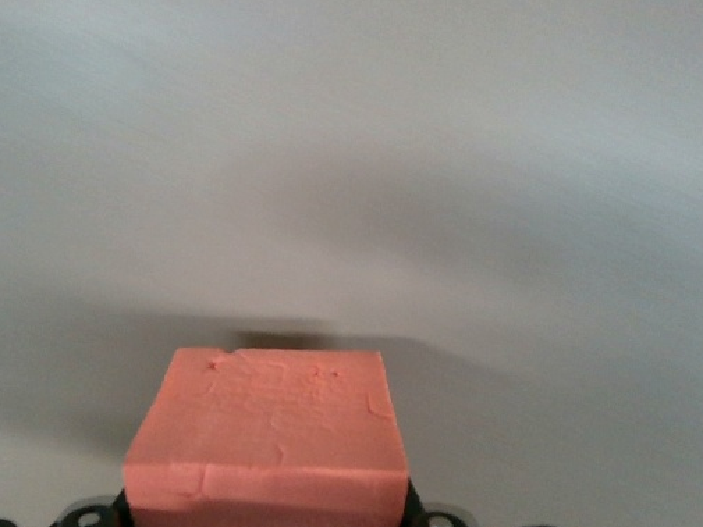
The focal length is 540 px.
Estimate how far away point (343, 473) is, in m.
0.111
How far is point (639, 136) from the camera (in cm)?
17.1
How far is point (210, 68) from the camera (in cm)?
16.7
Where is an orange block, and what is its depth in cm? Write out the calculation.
Location: (267, 469)
Edge pixels: (125, 481), (407, 481)
Span in pixels = 407 − 125 = 282 px
True span ≈ 5.9 cm
Depth = focal length × true span / span in pixels = 540 × 5.9 / 282 = 11.3 cm
